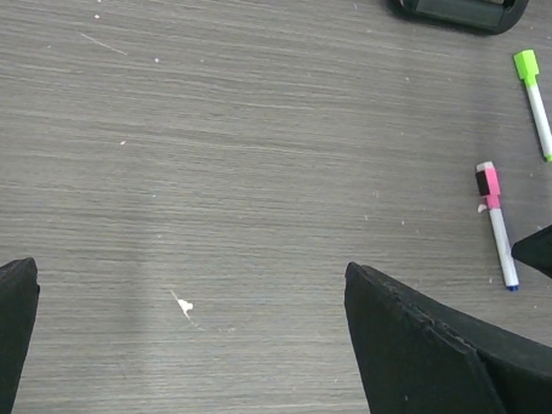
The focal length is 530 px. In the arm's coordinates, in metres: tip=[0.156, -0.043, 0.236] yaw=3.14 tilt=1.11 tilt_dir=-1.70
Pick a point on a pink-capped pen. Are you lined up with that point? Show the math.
Pink-capped pen: pixel (495, 223)
Spot straight below the gripper: (111, 305)
Error right in the picture ≈ 0.325 m
Error up in the picture ≈ 0.073 m
Picture right, in the arm's axes = (cos(yaw), sin(yaw)) = (cos(3.14), sin(3.14)) = (-1.000, 0.002)
Picture up, in the arm's axes = (-sin(yaw), cos(yaw)) = (-0.002, -1.000)
Move = error right × picture right + error up × picture up = 0.325 × (-1.000, 0.002) + 0.073 × (-0.002, -1.000) = (-0.325, -0.072) m
Target = tip + move = (0.156, -0.043) + (-0.325, -0.072) = (-0.169, -0.115) m
Distance to move = √((-0.325)² + (-0.072)²) = 0.333 m
Lined up (within 0.02 m)? 0.333 ≥ 0.02, so no
